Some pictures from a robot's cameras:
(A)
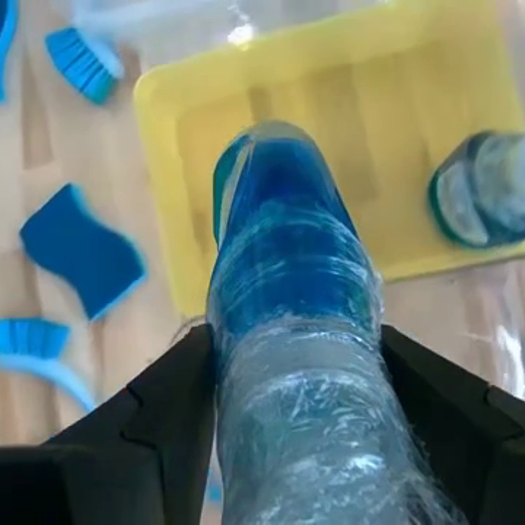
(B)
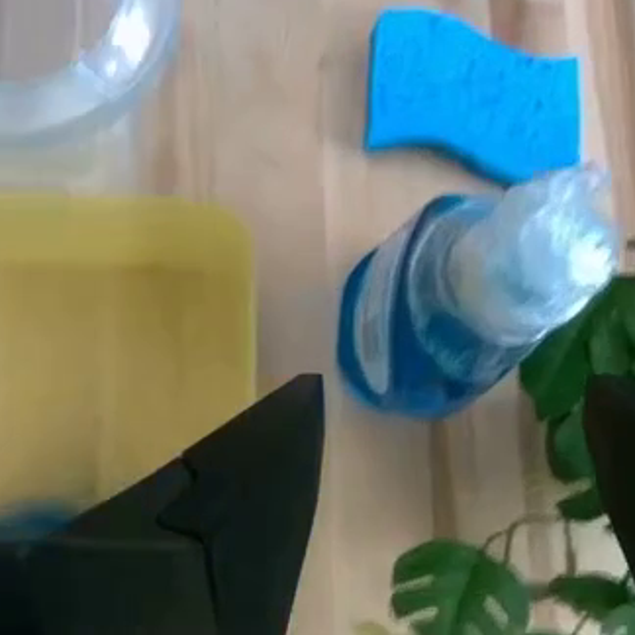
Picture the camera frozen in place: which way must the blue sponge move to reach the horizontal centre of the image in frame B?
Left
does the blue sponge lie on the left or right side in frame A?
Left
